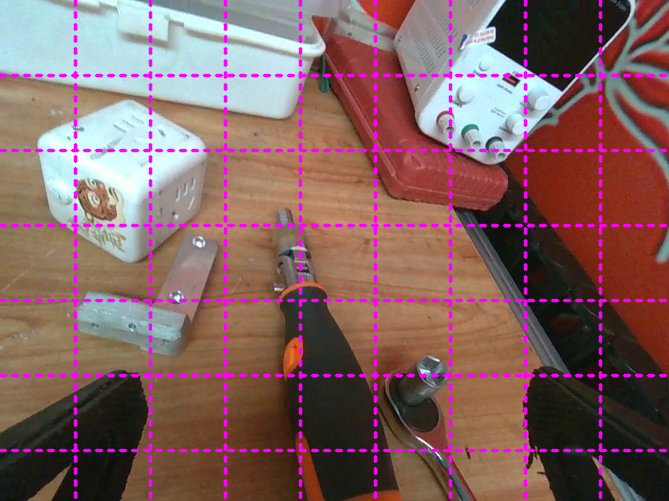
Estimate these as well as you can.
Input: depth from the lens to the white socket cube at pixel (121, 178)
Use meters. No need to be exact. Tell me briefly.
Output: Close to 0.18 m.
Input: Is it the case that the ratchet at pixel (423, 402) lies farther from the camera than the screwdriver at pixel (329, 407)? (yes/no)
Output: Yes.
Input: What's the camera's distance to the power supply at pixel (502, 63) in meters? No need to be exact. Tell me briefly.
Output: Depth: 0.29 m.
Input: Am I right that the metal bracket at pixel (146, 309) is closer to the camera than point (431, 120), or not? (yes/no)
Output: Yes.
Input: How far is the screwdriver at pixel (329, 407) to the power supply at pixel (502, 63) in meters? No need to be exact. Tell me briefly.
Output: Straight line: 0.27 m.
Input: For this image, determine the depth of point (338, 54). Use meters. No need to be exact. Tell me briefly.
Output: I'd estimate 0.42 m.
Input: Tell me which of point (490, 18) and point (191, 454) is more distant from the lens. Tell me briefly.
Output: Point (490, 18), I'd say.
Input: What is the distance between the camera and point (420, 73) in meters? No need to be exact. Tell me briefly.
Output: 0.35 m from the camera.
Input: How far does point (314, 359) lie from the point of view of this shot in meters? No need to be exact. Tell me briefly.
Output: 0.18 m from the camera.
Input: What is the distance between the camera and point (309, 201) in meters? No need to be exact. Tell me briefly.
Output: Around 0.30 m.
